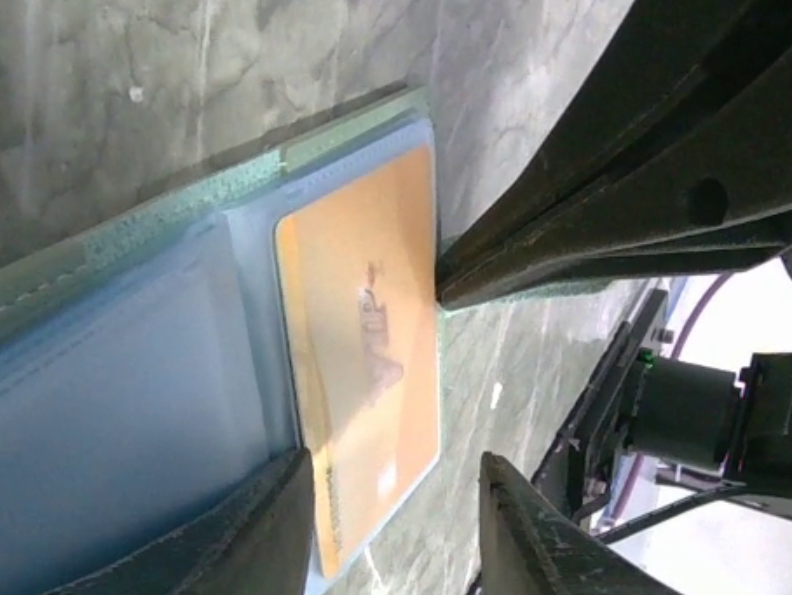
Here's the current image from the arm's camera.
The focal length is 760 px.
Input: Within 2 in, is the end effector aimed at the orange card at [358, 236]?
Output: Yes.
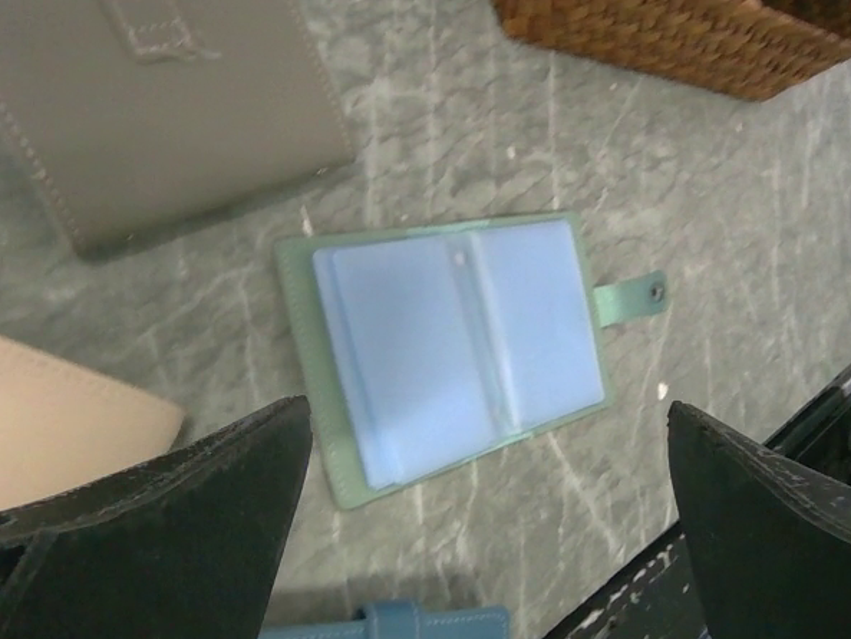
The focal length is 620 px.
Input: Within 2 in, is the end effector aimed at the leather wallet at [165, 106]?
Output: No.
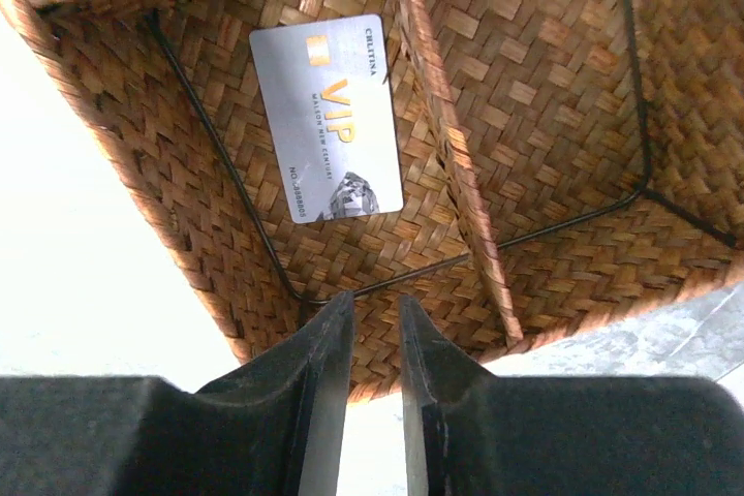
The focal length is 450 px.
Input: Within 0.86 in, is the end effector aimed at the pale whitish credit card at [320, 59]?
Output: No.
